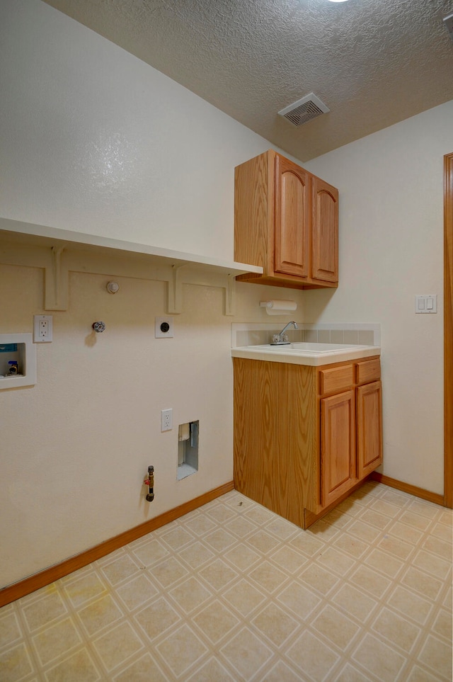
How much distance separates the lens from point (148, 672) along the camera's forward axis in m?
0.98

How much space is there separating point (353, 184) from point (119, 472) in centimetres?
238

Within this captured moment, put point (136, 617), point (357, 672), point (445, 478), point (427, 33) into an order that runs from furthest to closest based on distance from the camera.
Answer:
1. point (445, 478)
2. point (427, 33)
3. point (136, 617)
4. point (357, 672)

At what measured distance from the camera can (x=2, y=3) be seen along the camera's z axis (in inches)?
46.5

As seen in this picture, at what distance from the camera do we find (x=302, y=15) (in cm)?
132

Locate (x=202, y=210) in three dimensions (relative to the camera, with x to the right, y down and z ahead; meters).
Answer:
(-0.14, -0.76, 1.83)

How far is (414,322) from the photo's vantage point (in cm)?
200

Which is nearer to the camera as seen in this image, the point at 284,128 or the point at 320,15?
the point at 320,15

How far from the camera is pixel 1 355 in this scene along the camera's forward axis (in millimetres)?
1226

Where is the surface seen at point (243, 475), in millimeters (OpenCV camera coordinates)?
(109, 846, 1990)

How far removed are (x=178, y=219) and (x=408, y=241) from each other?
4.77 feet

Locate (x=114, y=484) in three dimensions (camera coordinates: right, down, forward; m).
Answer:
(-0.53, 0.68, 1.51)

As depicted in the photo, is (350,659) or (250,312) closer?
(350,659)

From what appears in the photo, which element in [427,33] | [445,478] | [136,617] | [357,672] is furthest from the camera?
[445,478]

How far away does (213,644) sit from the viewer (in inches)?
41.8

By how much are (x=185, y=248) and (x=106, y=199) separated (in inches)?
18.4

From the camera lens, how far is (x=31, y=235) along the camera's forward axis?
109 centimetres

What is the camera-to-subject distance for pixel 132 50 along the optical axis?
1.51 m

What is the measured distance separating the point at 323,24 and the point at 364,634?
240cm

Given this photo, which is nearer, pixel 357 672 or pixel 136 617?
pixel 357 672

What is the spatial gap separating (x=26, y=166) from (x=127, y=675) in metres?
1.79

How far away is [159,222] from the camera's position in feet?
5.39

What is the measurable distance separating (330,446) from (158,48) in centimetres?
211
